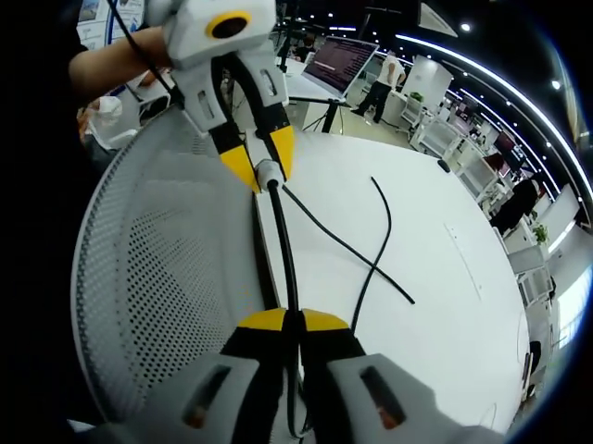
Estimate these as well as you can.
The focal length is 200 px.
i need the depth for the surface at (423, 248)
I need it in cm. Number only. -> 42.2
What is the depth value of the gland at (270, 172)? I need it in cm. Number only. -> 13.9
distance camera the surface at (380, 291)
I need it in cm. Number only. -> 32.4
